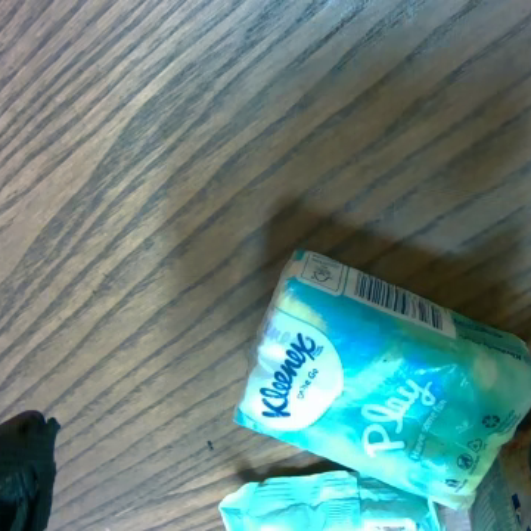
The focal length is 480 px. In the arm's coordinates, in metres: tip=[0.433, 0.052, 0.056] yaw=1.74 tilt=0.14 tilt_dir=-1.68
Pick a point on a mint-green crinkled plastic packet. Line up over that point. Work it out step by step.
Mint-green crinkled plastic packet: at (391, 385)
Spot straight below the gripper: (321, 346)
Gap right in the picture ≈ 0.019 m
Gap up in the picture ≈ -0.010 m
Picture right, in the arm's axes = (cos(yaw), sin(yaw)) = (cos(1.74), sin(1.74)) = (-0.168, 0.986)
Picture up, in the arm's axes = (-sin(yaw), cos(yaw)) = (-0.986, -0.168)
Move = gap right * picture right + gap up * picture up = 0.019 * (-0.168, 0.986) + (-0.010) * (-0.986, -0.168) = (0.007, 0.020) m
New position = tip + move = (0.433, 0.052) + (0.007, 0.020) = (0.440, 0.072) m
Length of the move = sqrt(0.007^2 + 0.020^2) = 0.021 m
Lined up before the move (within 0.02 m)? 0.021 >= 0.02, so no
